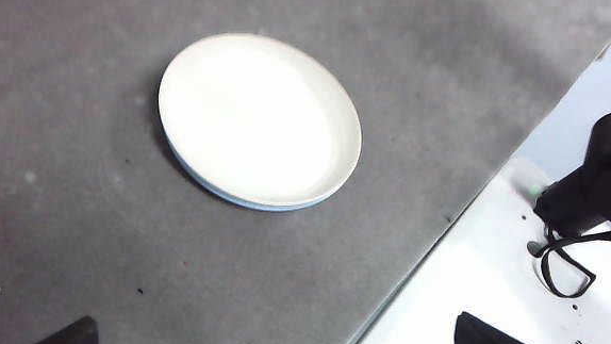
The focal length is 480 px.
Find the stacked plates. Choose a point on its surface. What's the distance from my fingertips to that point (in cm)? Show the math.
Where the fingertips would meet: pixel (282, 327), depth ≈ 12.3 cm
Stacked plates: pixel (261, 121), depth ≈ 50.2 cm
Ahead = object depth - fingertip depth = 50.2 - 12.3 = 37.9 cm
Right of the fingertips ≈ -1.9 cm
Down from the fingertips ≈ -12.3 cm
Distance = sqrt(ahead^2 + right^2 + down^2) = sqrt(37.9^2 + (-1.9)^2 + (-12.3)^2) = 39.9 cm
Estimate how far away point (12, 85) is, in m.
0.45
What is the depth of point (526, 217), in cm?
54.9
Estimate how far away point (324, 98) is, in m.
0.53
